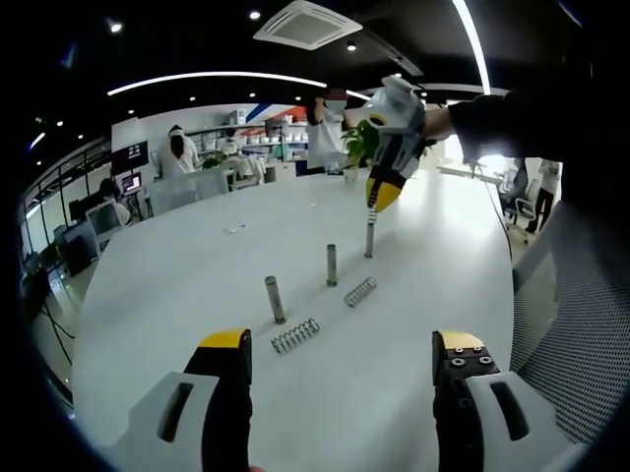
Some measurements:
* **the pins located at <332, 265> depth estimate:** 11 inches
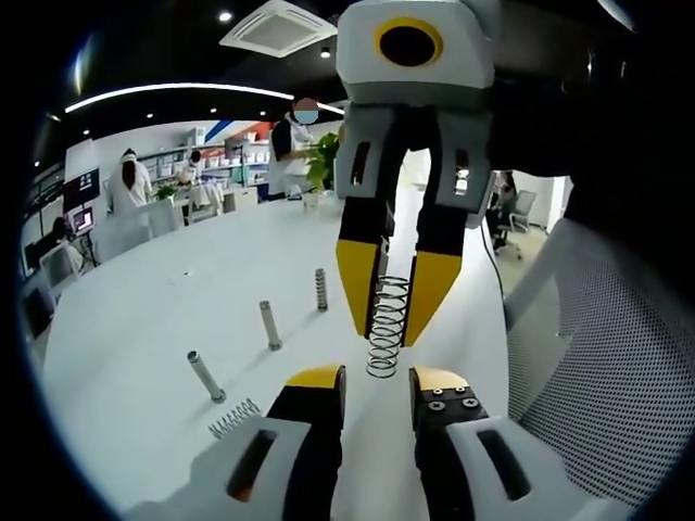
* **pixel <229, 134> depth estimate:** 125 inches
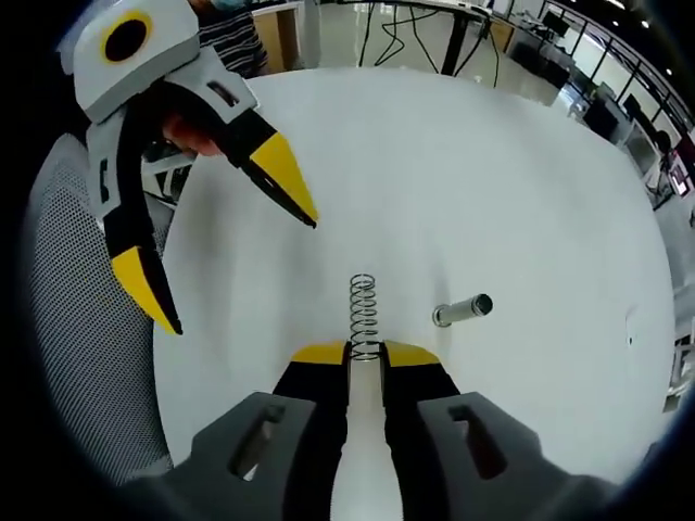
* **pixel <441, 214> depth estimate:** 8 inches
